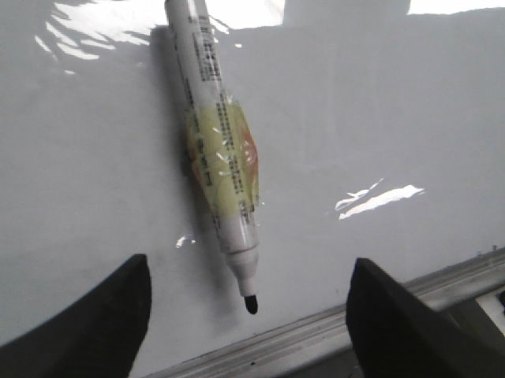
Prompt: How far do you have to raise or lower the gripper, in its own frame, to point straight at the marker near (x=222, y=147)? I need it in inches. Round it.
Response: up: 1

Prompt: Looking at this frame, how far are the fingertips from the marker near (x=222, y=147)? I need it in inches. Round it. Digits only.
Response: 2

